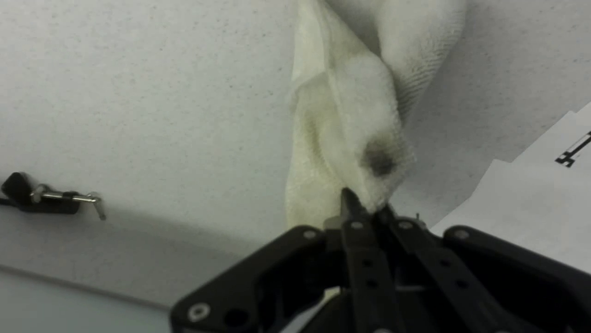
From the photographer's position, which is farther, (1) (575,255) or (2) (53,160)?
(2) (53,160)

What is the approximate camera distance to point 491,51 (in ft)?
0.949

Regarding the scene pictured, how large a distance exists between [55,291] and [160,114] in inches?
10.16

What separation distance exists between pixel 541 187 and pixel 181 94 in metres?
0.399

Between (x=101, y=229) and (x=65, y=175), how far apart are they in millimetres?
91

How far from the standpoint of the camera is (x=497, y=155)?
35.1cm

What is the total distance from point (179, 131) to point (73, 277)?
240 millimetres

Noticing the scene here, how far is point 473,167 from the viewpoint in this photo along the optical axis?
0.363 meters

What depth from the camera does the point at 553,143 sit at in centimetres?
33.2

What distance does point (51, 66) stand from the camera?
36.8 centimetres

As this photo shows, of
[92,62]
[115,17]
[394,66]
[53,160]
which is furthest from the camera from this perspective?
[53,160]

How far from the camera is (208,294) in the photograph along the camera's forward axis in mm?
91

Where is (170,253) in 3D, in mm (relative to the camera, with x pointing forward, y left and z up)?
(491, 183, -125)

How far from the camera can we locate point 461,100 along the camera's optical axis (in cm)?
31.9

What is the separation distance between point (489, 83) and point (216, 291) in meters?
0.310

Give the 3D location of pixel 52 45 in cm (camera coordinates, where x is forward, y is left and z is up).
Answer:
(35.3, 25.4, 12.7)

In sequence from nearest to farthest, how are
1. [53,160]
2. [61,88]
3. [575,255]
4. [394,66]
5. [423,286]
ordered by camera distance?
[423,286], [394,66], [61,88], [575,255], [53,160]

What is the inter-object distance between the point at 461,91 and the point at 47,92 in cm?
44.5

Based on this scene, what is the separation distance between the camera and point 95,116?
0.398 metres

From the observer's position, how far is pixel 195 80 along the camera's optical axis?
13.72 inches

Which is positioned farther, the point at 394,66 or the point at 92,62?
the point at 92,62

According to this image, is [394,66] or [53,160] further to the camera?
[53,160]

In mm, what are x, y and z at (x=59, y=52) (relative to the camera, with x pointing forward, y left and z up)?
(357, 250, 121)
